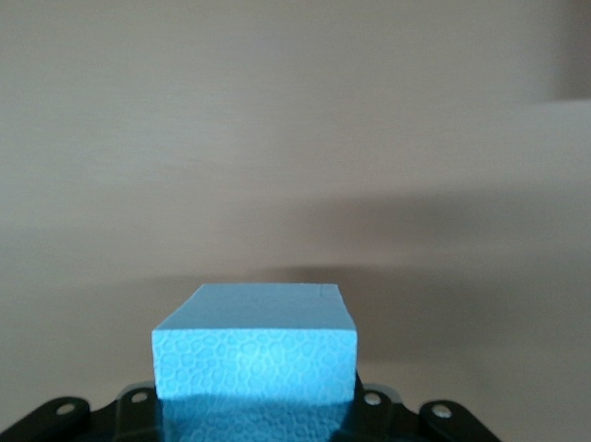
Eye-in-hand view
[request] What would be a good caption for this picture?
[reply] A light blue, foam-like block sits between black gripper parts in front of a blurry grey background.
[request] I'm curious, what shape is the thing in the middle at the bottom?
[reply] It is box-shaped, with flat faces and straight edges.
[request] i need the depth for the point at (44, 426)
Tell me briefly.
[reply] It's about 99 millimetres away.
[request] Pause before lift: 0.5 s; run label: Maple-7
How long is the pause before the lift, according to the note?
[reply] 0.5 s
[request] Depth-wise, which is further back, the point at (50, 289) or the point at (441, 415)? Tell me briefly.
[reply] That's the point at (50, 289).
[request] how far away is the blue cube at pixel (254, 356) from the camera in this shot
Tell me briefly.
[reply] That's 111 millimetres.
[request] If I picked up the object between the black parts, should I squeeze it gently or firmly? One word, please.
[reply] Gently
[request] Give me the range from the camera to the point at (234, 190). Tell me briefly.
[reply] About 236 millimetres from the camera.
